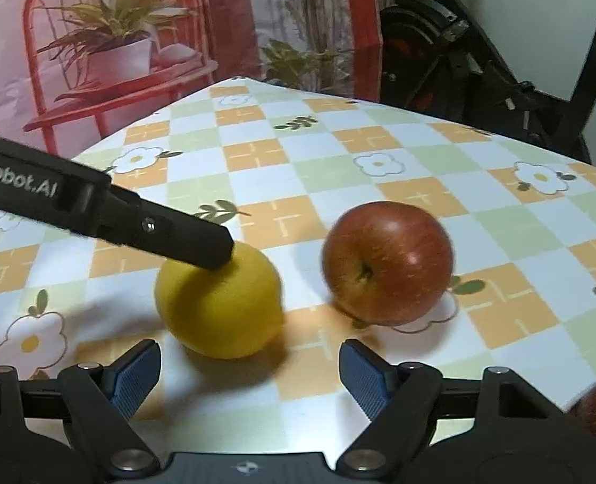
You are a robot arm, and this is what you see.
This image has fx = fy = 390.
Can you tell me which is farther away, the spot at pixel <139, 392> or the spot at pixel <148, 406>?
Looks like the spot at pixel <148, 406>.
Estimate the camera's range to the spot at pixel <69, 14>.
It's roughly 60.2 centimetres from the lens.
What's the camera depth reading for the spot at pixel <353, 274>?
It's about 18.2 centimetres away.
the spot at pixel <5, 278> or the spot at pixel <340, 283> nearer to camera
Pretty sure it's the spot at pixel <340, 283>.
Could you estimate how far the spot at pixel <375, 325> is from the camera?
It's roughly 20.1 centimetres from the lens.
